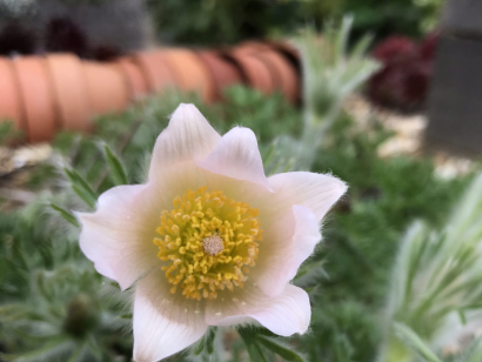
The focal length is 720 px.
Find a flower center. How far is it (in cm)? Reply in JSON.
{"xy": [207, 242], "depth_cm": 17.5}
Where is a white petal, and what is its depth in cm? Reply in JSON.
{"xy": [122, 233], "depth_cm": 16.7}
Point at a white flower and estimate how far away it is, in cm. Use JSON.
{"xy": [207, 236], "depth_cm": 17.7}
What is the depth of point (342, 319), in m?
0.262
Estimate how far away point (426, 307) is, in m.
0.222
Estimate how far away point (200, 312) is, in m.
0.175
